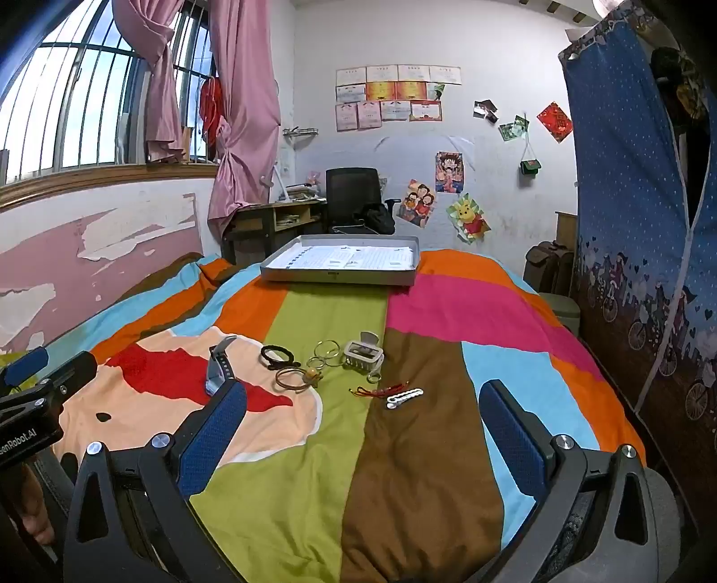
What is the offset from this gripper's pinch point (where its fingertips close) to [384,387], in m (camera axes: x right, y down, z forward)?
(0.033, 0.087, 0.256)

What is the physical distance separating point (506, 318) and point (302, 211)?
1.592 m

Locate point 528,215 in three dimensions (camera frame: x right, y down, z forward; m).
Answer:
(1.488, -0.778, 2.040)

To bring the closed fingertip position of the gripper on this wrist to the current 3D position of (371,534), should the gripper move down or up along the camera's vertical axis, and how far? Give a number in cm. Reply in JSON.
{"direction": "down", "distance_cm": 16.9}

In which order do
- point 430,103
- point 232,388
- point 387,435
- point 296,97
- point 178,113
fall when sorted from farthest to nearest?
point 296,97 > point 430,103 > point 178,113 > point 387,435 > point 232,388

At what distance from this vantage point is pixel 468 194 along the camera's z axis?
211.9 centimetres

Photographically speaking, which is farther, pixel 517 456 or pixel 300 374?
pixel 300 374

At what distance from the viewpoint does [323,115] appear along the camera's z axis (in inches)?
82.53

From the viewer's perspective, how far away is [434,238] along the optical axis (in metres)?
2.320

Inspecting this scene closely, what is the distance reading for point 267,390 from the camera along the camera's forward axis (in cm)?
36.6

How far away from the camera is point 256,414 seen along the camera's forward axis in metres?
0.319

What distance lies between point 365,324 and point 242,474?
340mm

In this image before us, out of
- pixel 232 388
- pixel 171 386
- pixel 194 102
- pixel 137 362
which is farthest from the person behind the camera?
pixel 194 102

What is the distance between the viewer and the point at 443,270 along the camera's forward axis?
602 mm

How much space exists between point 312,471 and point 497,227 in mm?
2431

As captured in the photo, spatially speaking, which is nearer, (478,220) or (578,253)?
(578,253)

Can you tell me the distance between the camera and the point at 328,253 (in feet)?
2.326

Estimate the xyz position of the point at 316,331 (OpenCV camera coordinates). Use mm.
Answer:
(-82, 54, 504)

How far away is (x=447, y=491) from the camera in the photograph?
0.689 ft

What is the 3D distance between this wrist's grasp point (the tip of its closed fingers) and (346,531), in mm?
179

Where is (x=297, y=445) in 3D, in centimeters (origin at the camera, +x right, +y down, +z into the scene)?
(-7.1, 16.1, 27.3)

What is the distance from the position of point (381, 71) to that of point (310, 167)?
3.801ft

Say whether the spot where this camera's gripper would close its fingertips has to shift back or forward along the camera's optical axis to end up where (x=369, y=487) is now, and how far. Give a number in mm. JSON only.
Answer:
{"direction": "forward", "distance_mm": 98}

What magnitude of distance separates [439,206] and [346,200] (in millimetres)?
807

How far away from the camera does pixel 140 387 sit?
32.6 cm

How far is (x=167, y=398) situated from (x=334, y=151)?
2.416m

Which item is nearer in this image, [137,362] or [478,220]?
[137,362]
